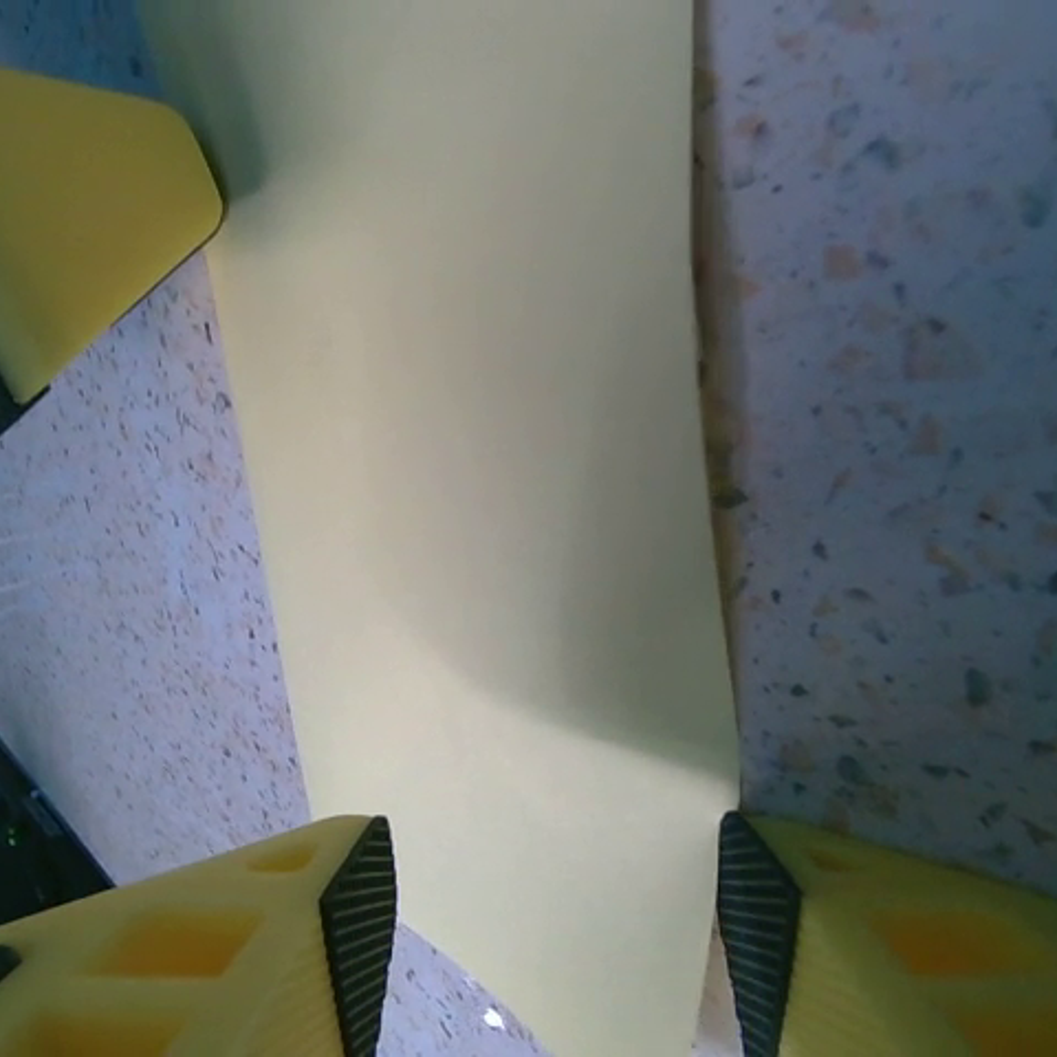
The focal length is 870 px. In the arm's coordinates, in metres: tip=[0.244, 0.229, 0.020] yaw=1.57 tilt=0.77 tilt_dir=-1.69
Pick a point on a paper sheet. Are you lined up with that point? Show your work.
Paper sheet: at (450, 252)
Spot straight below the gripper: (640, 795)
Gap right in the image ≈ -0.028 m
Gap up in the image ≈ 0.061 m
Image right, in the arm's axes = (cos(yaw), sin(yaw)) = (cos(1.57), sin(1.57)) = (0.001, 1.000)
Image up, in the arm's axes = (-sin(yaw), cos(yaw)) = (-1.000, 0.001)
Move = gap right × image right + gap up × image up = -0.028 × (0.001, 1.000) + 0.061 × (-1.000, 0.001) = (-0.061, -0.028) m
Goal = tip + move = (0.244, 0.229) + (-0.061, -0.028) = (0.183, 0.201) m
Length of the move = √((-0.061)² + (-0.028)²) = 0.067 m
Lined up (within 0.02 m)? 0.067 ≥ 0.02, so no
